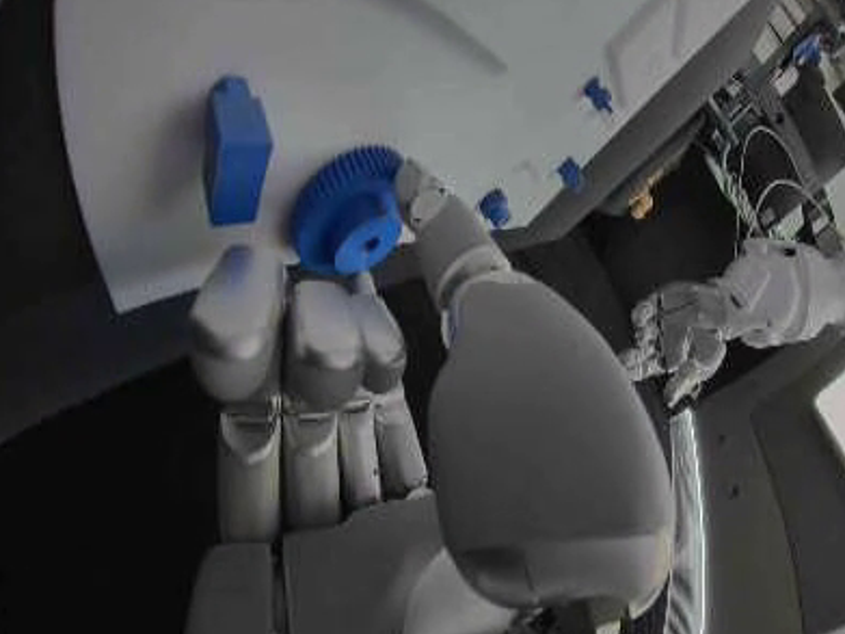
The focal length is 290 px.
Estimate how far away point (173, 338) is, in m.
0.125
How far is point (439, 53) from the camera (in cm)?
8.8
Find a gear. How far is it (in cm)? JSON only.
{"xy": [342, 221], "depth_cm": 11.1}
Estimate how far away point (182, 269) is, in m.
0.094
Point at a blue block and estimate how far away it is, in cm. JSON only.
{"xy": [236, 152], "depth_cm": 4.9}
